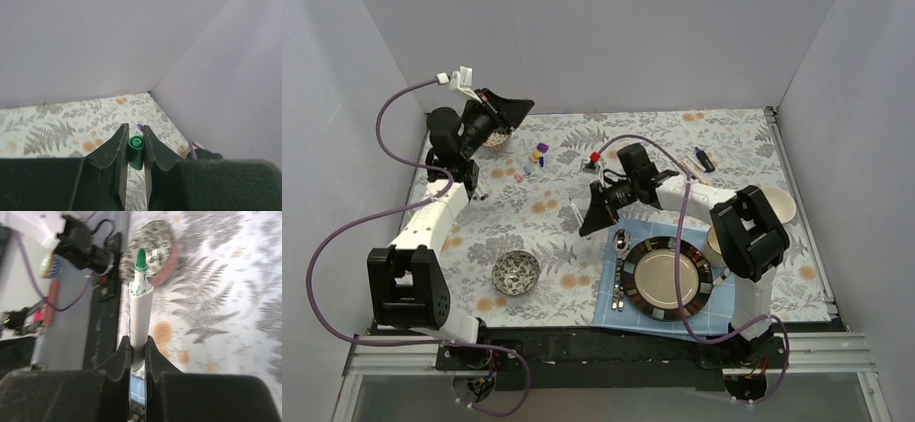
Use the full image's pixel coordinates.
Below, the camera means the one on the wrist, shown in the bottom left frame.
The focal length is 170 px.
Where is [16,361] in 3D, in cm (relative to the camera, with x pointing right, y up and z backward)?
(-74.6, -26.0, -102.8)

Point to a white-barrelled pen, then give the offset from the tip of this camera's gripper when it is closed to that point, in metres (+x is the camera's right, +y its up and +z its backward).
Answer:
[141, 314], offset (0.001, 0.021, 0.054)

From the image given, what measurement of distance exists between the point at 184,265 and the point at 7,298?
2.211 meters

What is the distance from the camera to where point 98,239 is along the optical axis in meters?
0.578

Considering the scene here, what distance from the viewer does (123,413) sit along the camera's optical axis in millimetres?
68

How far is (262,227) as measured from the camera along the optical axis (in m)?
0.219

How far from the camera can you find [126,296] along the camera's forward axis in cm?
38.2

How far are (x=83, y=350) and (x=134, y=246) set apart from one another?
0.974 ft

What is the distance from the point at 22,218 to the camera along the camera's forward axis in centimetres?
30.9

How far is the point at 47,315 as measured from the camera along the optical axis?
0.685 m

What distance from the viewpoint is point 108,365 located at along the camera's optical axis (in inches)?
3.34

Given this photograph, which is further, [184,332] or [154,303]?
[154,303]

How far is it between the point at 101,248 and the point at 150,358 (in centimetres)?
39.4

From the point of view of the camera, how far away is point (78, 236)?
1.187 feet

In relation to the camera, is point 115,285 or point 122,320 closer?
point 122,320

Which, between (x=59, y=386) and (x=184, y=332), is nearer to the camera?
(x=59, y=386)

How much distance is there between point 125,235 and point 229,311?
0.353 meters

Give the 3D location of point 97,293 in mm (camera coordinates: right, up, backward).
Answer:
(-122, 71, -480)
